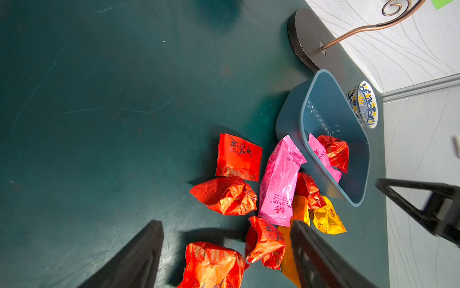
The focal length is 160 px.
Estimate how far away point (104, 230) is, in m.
0.161
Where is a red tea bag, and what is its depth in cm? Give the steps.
Location: (337, 150)
Opposite edges: (329, 136), (347, 169)
Span in the image = √((347 − 329)² + (169 − 136)²) = 38 px
Actual span ≈ 7.4 cm
Distance from the camera = focal length × actual span ÷ span in the image = 160 × 7.4 ÷ 38 = 31.2 cm
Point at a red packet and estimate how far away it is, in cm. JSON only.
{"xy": [240, 154], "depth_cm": 23.3}
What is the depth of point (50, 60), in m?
0.151
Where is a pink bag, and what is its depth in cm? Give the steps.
Location: (286, 159)
Opposite edges: (263, 175), (296, 183)
Span in the image = √((296 − 263)² + (183 − 175)²) = 34 px
Actual span ≈ 4.7 cm
Distance from the camera = focal length × actual span ÷ span in the image = 160 × 4.7 ÷ 34 = 22.1 cm
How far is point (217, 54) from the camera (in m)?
0.251
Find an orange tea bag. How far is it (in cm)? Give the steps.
Location: (227, 195)
Opposite edges: (193, 195), (256, 195)
Span in the image = 256 − 193 = 63 px
Actual span ≈ 7.6 cm
Distance from the camera = focal length × actual span ÷ span in the image = 160 × 7.6 ÷ 63 = 19.3 cm
